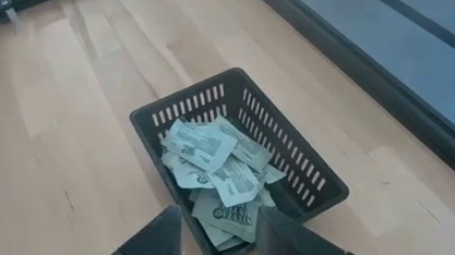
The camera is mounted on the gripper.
Input: Sideways adjustment for the black slatted bin at (228, 96)?
A) left 0.028 m
B) right 0.028 m
Output: B
Input: How far must you still advance to be level with the black slatted bin at (228, 96)?
A) 0.248 m
B) 0.528 m
Output: A
